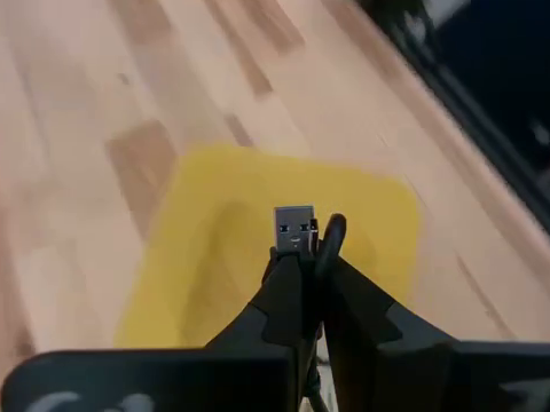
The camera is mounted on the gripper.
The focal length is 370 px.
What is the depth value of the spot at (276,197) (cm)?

approx. 26.1 cm

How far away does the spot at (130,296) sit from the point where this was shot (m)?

approx. 0.249 m

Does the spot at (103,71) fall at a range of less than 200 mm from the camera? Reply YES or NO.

NO

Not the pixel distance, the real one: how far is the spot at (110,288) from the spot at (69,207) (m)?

approx. 0.071 m

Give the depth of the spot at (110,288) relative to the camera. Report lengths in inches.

approx. 9.9 in

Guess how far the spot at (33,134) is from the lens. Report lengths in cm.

approx. 29.5 cm

